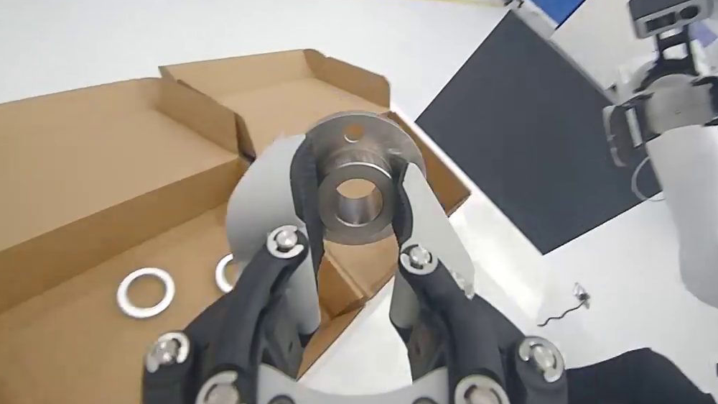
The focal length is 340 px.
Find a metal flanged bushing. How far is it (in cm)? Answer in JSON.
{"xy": [362, 152], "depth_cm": 12.8}
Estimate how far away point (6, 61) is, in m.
1.142
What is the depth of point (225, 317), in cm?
7.2
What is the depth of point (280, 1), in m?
2.316
